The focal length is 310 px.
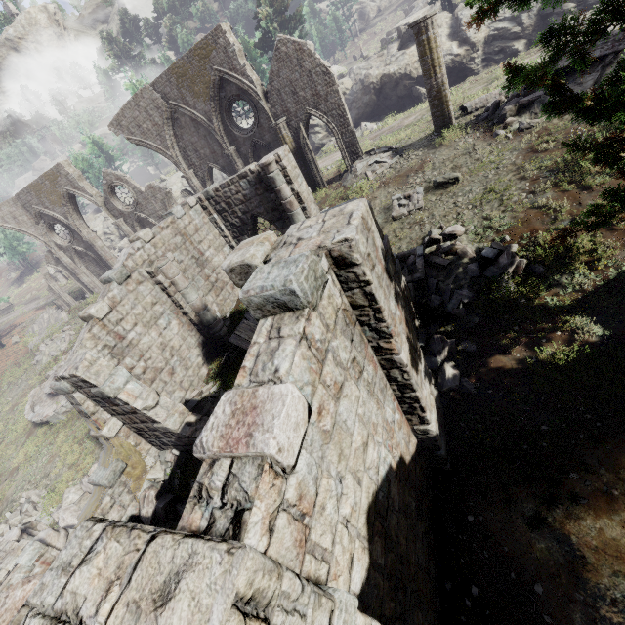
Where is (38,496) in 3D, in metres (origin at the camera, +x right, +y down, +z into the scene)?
(-12.31, 8.27, 14.04)

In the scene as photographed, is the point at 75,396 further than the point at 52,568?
Yes

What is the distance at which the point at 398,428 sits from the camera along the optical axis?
526 cm

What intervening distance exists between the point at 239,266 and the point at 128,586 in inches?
143

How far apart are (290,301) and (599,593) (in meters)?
6.59

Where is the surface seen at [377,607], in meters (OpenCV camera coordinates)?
(0.69, 3.13, 3.31)

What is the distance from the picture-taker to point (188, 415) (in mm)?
10250

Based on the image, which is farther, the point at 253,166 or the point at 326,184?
the point at 326,184

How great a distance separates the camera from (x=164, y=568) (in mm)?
1451

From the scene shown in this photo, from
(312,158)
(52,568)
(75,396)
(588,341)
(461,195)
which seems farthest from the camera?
(312,158)

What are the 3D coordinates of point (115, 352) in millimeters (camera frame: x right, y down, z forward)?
(-6671, 1341, 10594)

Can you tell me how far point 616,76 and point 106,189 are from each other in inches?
1123

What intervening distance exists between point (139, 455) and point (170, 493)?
1.76 metres

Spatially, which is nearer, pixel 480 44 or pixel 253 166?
pixel 253 166

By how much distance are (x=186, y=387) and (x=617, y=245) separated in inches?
575

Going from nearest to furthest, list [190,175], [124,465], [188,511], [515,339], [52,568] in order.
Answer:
[52,568], [188,511], [515,339], [124,465], [190,175]

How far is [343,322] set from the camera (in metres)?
3.92

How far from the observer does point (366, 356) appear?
176 inches

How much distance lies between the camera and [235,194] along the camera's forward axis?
14922 millimetres

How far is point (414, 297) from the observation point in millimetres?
9172

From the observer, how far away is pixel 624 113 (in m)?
3.02

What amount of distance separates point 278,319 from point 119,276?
1029 centimetres

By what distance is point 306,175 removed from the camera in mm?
19891
